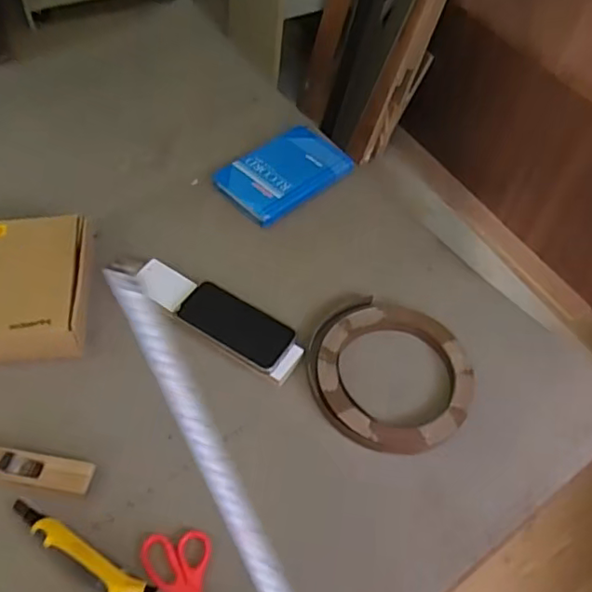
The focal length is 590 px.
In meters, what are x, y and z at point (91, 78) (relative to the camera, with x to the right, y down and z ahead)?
(-0.386, -0.411, 1.110)

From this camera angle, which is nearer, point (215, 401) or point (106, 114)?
point (215, 401)

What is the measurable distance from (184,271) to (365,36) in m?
1.15

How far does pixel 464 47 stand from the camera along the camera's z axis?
171.7 centimetres

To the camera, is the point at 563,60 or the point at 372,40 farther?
the point at 372,40

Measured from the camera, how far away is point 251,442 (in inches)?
30.26

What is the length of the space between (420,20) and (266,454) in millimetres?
1358

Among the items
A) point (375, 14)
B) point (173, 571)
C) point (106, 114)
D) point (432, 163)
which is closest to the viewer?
point (173, 571)

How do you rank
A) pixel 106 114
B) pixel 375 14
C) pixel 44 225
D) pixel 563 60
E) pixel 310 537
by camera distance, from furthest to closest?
1. pixel 375 14
2. pixel 563 60
3. pixel 106 114
4. pixel 44 225
5. pixel 310 537

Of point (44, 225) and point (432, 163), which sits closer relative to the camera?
point (44, 225)

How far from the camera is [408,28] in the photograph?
163.9 centimetres

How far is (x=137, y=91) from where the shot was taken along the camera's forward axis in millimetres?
1114

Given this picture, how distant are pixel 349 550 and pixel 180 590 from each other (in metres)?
0.21

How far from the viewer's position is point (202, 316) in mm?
816

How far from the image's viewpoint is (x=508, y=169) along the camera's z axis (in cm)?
176.1

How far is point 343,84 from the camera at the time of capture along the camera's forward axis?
5.904ft

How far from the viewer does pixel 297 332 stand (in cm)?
82.2

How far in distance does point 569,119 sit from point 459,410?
1146 millimetres

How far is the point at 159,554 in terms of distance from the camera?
65.8 centimetres

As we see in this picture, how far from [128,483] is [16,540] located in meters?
0.13

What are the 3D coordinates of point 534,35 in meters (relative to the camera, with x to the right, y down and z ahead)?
(0.621, -0.676, 1.526)

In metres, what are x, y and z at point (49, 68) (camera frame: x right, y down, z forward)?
(-0.463, -0.428, 1.103)

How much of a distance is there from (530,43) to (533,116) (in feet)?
0.65
